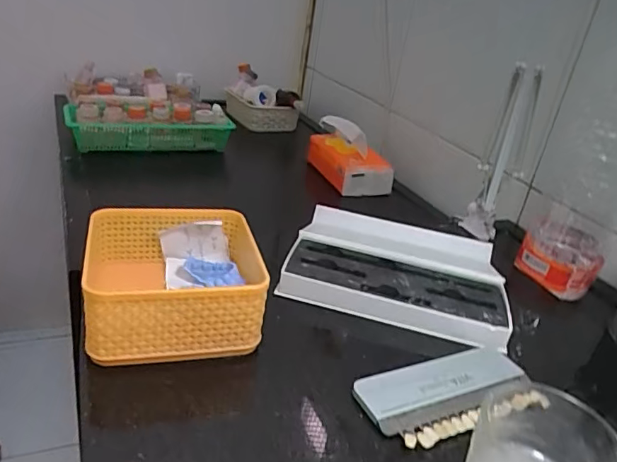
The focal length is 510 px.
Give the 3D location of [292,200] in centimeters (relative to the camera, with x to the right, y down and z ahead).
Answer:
(-3.5, -6.6, 111.8)

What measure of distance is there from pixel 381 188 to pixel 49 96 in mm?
842

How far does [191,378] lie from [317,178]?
2.268 feet

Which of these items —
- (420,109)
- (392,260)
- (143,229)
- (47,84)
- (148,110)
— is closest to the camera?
(143,229)

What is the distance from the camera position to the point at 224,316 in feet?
1.232

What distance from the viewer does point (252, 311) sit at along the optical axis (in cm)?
38.1

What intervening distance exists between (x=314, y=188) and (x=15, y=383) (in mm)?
1049

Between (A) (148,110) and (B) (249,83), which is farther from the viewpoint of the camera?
(B) (249,83)

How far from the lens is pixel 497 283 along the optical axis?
20.06 inches

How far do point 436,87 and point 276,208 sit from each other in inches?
18.36

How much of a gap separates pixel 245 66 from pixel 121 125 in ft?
1.374

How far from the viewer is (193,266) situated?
1.463 ft

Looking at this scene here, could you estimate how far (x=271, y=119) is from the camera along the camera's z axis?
1.142 metres

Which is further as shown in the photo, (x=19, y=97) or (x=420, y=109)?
(x=19, y=97)

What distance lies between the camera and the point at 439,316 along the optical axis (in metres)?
0.453

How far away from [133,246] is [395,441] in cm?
27.8

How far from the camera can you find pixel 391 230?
61.0 centimetres

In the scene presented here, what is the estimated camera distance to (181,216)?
0.459 m

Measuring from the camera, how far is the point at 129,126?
3.003ft

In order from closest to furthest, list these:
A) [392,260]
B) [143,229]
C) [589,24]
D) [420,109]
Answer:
1. [143,229]
2. [392,260]
3. [589,24]
4. [420,109]

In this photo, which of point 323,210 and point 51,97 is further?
point 51,97

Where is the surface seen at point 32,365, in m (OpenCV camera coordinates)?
(-0.778, 0.380, 1.446)

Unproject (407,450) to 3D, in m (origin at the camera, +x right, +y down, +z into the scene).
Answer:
(0.066, 0.146, 0.341)
